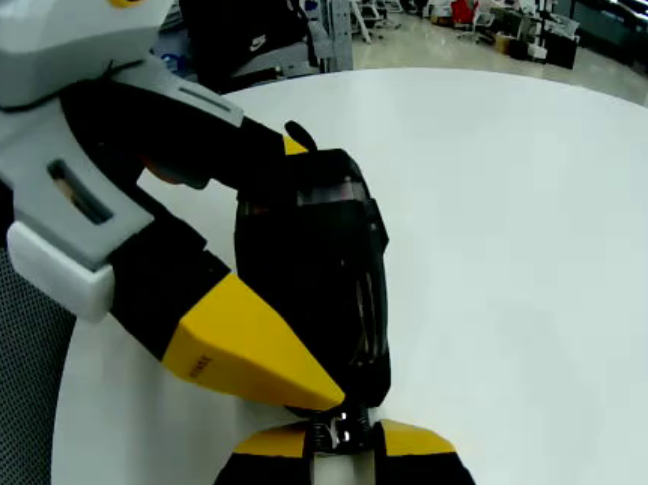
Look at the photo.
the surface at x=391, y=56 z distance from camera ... 2841 mm.
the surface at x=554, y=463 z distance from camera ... 86 mm.
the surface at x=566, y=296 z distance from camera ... 143 mm.
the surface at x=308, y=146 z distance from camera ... 275 mm.
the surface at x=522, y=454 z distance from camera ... 94 mm.
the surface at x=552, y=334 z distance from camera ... 129 mm.
